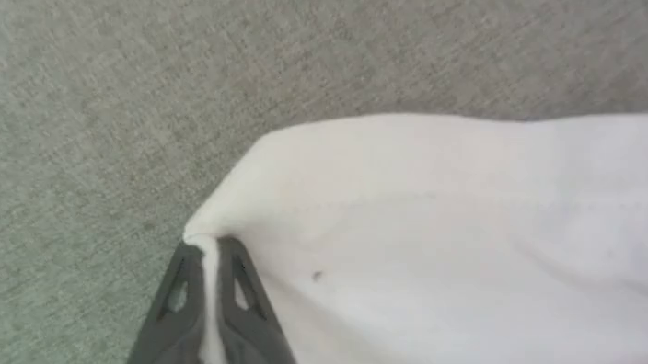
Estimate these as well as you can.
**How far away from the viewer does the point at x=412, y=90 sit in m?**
0.109 m

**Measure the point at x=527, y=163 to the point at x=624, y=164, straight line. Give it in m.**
0.021 m

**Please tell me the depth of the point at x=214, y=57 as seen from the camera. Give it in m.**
0.100 m

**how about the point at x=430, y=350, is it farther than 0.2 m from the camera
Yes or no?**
no

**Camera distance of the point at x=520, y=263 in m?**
0.110 m

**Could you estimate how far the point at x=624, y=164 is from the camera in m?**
0.115 m

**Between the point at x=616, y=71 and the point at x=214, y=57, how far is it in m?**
0.092 m

